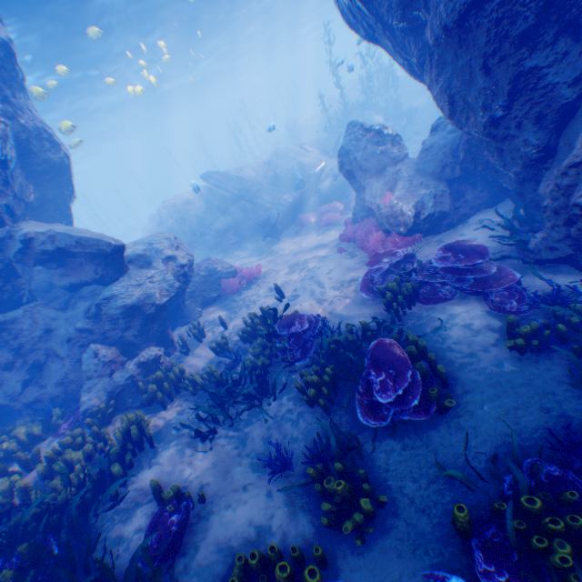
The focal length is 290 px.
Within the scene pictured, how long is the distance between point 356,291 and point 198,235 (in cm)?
1470

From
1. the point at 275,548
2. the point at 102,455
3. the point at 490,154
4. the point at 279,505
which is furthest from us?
the point at 490,154

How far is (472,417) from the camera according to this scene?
451cm

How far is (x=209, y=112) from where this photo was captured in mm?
75625

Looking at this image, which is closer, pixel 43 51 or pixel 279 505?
pixel 279 505

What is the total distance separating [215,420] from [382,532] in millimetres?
3660

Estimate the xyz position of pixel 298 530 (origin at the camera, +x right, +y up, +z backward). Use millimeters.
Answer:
(112, -3484, -4230)

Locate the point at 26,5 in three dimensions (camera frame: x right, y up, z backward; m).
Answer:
(-11.01, 11.92, -12.12)

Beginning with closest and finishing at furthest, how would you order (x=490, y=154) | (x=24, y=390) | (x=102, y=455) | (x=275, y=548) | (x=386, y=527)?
(x=275, y=548) < (x=386, y=527) < (x=102, y=455) < (x=490, y=154) < (x=24, y=390)

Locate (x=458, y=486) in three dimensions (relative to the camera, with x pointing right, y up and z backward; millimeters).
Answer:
(2258, -2637, -3916)

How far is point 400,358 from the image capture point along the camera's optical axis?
4.83 m

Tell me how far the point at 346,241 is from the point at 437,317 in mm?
5433

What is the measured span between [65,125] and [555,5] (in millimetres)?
16920

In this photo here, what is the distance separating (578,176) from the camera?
16.1ft

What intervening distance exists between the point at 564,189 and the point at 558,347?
3.04 meters

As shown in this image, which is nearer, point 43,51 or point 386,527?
point 386,527

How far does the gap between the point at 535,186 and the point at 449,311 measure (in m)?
3.51

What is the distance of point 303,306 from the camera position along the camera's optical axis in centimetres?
910

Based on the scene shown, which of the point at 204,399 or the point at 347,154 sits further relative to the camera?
the point at 347,154

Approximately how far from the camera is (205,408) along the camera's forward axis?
20.9 ft

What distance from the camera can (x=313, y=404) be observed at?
598 centimetres

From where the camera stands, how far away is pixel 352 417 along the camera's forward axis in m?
5.39

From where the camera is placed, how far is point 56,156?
1024cm
